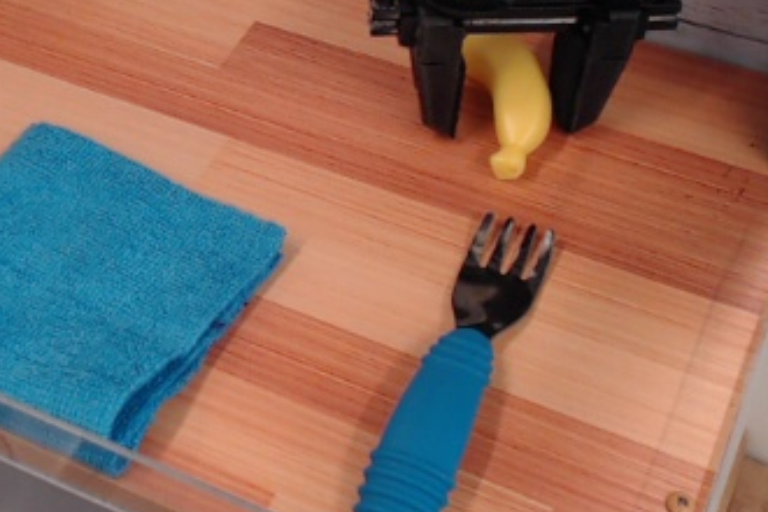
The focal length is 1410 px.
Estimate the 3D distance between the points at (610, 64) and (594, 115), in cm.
2.3
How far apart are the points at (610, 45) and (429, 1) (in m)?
0.061
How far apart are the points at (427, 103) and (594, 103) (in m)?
0.057
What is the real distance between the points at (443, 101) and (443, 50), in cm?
2.2
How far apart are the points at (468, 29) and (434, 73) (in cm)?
1.9
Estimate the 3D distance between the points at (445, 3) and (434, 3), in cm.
0.4
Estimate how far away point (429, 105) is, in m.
0.472
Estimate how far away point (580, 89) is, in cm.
47.2
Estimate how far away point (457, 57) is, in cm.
45.8
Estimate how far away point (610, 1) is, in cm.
45.5
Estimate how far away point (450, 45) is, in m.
0.455
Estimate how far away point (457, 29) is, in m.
0.451
